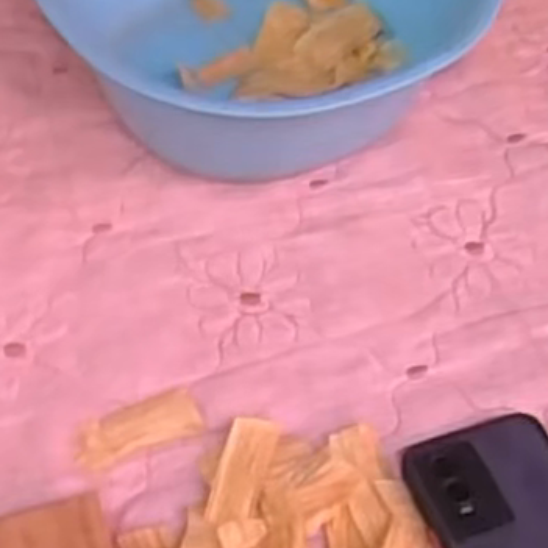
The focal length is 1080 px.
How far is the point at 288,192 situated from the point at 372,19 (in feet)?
0.504

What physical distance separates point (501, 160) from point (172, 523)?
0.314 metres

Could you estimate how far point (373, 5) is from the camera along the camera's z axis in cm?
73.2

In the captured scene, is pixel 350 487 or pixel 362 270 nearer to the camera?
pixel 350 487

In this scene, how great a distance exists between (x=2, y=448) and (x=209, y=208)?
192 millimetres

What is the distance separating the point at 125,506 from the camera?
0.530 meters

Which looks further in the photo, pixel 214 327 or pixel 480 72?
pixel 480 72

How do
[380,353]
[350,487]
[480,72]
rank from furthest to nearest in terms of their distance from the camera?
[480,72], [380,353], [350,487]

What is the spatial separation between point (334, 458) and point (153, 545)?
10.0 centimetres

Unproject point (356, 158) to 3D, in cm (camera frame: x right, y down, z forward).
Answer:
(5.2, -7.3, 68.5)

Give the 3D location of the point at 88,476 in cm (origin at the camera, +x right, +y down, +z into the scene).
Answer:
(-9.2, 10.0, 53.5)

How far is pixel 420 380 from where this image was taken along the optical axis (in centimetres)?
58.7

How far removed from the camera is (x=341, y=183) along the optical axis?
67.1 cm

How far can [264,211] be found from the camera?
651 millimetres

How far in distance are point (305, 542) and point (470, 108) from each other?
324 millimetres

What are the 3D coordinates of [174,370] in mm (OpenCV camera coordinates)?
(-53, 52, 578)

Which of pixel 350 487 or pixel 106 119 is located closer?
pixel 350 487

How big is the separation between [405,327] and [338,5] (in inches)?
10.31

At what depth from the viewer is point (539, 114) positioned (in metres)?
0.714

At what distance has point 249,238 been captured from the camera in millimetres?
638

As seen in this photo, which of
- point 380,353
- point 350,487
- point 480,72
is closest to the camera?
point 350,487

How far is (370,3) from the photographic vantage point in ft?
2.405

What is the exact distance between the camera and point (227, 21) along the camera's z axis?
75.1 cm
